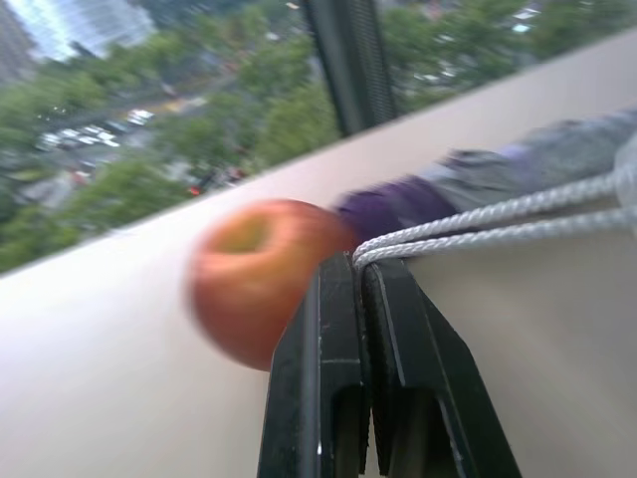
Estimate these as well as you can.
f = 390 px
### is pixel (457, 347) more distant from the lens than pixel (225, 244)
Return a boolean.
false

### In this picture, how far from the camera is the red apple in cm? Digits only.
14.7

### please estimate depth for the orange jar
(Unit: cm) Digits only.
no orange jar in view

